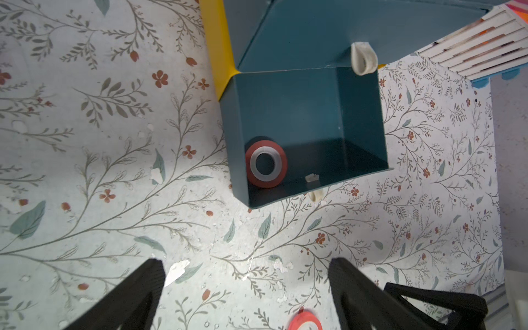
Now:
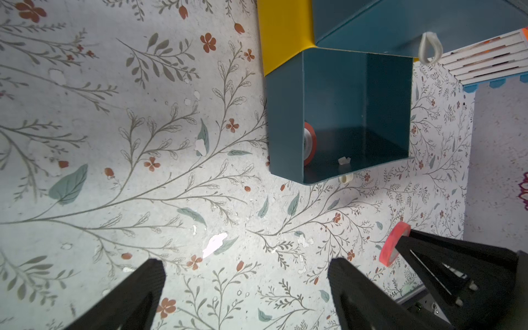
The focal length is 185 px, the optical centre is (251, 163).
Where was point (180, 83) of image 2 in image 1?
[133, 119]
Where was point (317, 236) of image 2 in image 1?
[298, 260]
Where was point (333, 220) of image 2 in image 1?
[316, 241]
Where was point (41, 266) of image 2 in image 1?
[1, 298]
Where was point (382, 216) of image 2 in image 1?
[381, 234]
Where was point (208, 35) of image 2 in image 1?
[159, 72]
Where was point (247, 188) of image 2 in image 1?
[209, 213]
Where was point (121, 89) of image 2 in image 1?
[76, 130]
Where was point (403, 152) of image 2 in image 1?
[381, 162]
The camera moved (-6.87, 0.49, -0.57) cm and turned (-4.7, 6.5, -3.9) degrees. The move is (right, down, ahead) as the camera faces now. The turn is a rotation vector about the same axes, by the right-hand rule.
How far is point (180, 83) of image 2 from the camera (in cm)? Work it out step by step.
In image 1: (133, 119)
Lens distortion: small
Corrected for the turn = (133, 119) rotated by (4.7, -6.5, 3.9) degrees = (102, 88)
Shift in x = 102 − 180 = -78 px
Pixels from centre = 102 − 251 = -149 px
Depth = (focal length × move right − pixels from centre × move ahead) / shift = (185 × (-6.87) − (-149) × (-0.57)) / (-78) = (-1270.95 − 84.93) / (-78) = -1355.88 / (-78) = 17.4 cm
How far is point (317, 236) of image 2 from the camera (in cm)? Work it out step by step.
In image 1: (298, 260)
Lens distortion: small
Corrected for the turn = (298, 260) rotated by (4.7, -6.5, 3.9) degrees = (269, 242)
Shift in x = 269 − 317 = -48 px
Pixels from centre = 269 − 251 = 18 px
Depth = (focal length × move right − pixels from centre × move ahead) / shift = (185 × (-6.87) − 18 × (-0.57)) / (-48) = (-1270.95 − (-10.26)) / (-48) = -1260.69 / (-48) = 26.3 cm
